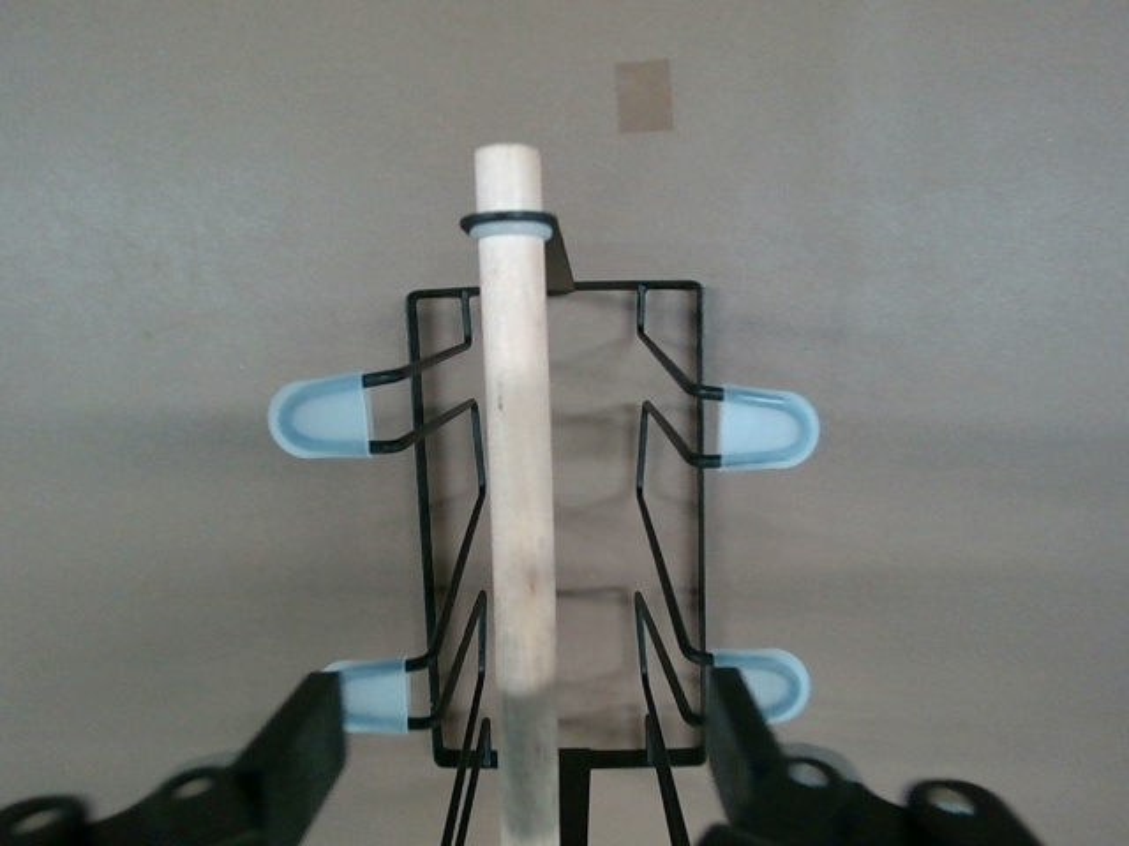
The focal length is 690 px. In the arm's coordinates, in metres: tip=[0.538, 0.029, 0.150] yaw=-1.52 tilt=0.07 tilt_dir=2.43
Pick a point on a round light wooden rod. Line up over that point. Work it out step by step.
Round light wooden rod: pixel (507, 168)
Spot straight below the gripper: (527, 688)
Gap right in the picture ~ 0.002 m
Gap up in the picture ~ 0.116 m
Picture right, in the arm's axes = (cos(yaw), sin(yaw)) = (cos(-1.52), sin(-1.52)) = (0.051, -0.999)
Picture up, in the arm's axes = (-sin(yaw), cos(yaw)) = (0.999, 0.051)
Move = gap right * picture right + gap up * picture up = 0.002 * (0.051, -0.999) + 0.116 * (0.999, 0.051) = (0.116, 0.004) m
Goal = tip + move = (0.538, 0.029) + (0.116, 0.004) = (0.654, 0.033) m
Distance to move = sqrt(0.116**2 + 0.004**2) = 0.116 m
Lined up before moving (within 0.02 m)? 0.116 >= 0.02, so no
